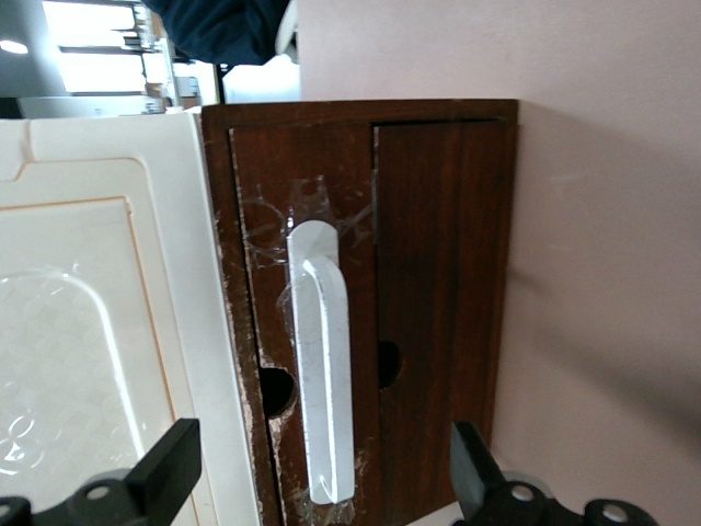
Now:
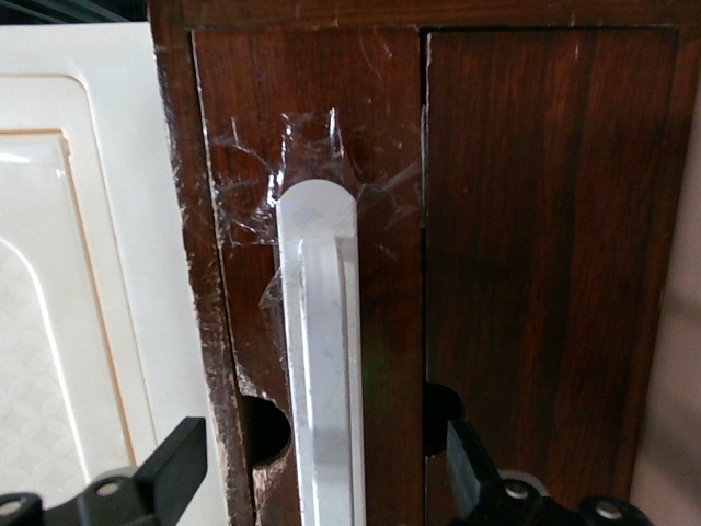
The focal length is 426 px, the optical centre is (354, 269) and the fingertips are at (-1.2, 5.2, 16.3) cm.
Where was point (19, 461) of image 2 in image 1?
[83, 450]
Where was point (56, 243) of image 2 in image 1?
[118, 278]
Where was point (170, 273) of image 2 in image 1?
[205, 292]
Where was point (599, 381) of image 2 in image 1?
[476, 325]
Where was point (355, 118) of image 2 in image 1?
[333, 180]
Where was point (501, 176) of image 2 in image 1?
[418, 209]
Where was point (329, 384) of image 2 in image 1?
[339, 349]
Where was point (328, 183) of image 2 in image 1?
[320, 222]
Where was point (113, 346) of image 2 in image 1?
[162, 350]
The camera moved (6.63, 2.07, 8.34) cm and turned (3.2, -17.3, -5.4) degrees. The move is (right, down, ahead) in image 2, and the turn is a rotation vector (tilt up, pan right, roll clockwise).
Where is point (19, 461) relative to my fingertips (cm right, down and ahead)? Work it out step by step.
Match in image 1: (83, 450)
Lens distortion: small
Without the rotation = (83, 450) rotated by (-3.2, 17.3, 5.4) degrees = (220, 435)
Shift in x = 220 - 19 = 201 px
Pixels from centre = 220 - 354 = -134 px
Depth = (focal length * move right - pixels from centre * move ahead) / shift = (426 * 6.63 - (-134) * 8.34) / 201 = (2824.38 - (-1117.56)) / 201 = 3941.94 / 201 = 19.6 cm
Right of the camera = (x - centre x) * depth / focal length = (19 - 354) * 19.6 / 426 = -15.4 cm
Down from the camera = (y - centre y) * depth / focal length = (461 - 269) * 19.6 / 426 = 8.8 cm
From the fingertips = (right, down, depth) - fingertips = (-15.4, 8.8, 19.6) - (-1.2, 5.2, 16.3) = (-14.2, 3.6, 3.3) cm
Would closing now pinch that exact spot? no
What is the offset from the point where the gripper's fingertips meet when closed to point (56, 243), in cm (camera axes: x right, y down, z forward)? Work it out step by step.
Match in image 1: (118, 278)
Lens distortion: small
Without the rotation = (118, 278) rotated by (-3.2, 17.3, 5.4) degrees = (265, 286)
Shift in x = 265 - 56 = 209 px
Pixels from centre = 265 - 354 = -89 px
Depth = (focal length * move right - pixels from centre * move ahead) / shift = (426 * 6.63 - (-89) * 8.34) / 209 = (2824.38 - (-742.26)) / 209 = 3566.64 / 209 = 17.1 cm
Right of the camera = (x - centre x) * depth / focal length = (56 - 354) * 17.1 / 426 = -12.0 cm
Down from the camera = (y - centre y) * depth / focal length = (243 - 269) * 17.1 / 426 = -1.0 cm
From the fingertips = (right, down, depth) - fingertips = (-12.0, -1.0, 17.1) - (-1.2, 5.2, 16.3) = (-10.8, -6.2, 0.8) cm
Would closing now pinch that exact spot? no
